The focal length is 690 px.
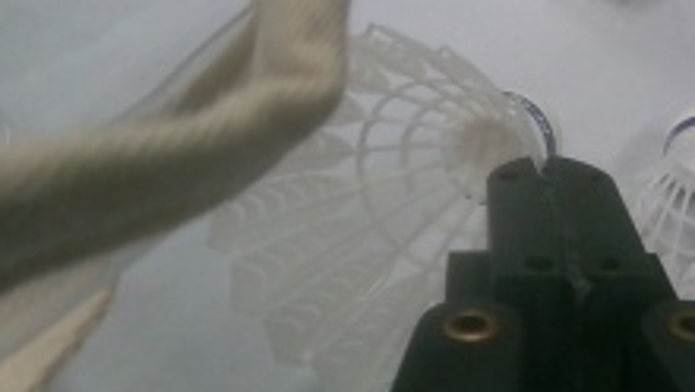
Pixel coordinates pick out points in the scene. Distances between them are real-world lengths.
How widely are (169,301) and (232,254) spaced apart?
19 mm

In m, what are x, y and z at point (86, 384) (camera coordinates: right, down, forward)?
(-0.058, 0.043, 0.171)

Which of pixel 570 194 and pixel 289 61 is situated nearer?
pixel 289 61

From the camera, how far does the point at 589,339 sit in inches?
3.02

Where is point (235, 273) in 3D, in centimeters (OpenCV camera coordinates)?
(-2.7, 1.9, 18.0)

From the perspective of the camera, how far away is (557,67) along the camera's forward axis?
0.812ft

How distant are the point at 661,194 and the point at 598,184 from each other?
0.112m

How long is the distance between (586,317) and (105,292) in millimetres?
136

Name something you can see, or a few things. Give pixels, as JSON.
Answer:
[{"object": "beige strap", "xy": [203, 112]}]

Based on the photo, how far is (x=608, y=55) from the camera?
25.3 cm

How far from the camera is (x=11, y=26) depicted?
249 millimetres

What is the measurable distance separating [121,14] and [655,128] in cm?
19.2

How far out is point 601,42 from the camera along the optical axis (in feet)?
0.846

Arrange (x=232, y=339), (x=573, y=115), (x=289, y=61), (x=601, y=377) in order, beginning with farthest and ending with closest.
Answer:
(x=573, y=115)
(x=232, y=339)
(x=601, y=377)
(x=289, y=61)

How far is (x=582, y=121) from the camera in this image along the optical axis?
0.751 feet

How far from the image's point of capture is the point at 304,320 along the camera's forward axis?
169 millimetres

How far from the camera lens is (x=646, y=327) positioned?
68 millimetres

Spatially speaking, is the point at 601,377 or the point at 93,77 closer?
the point at 601,377
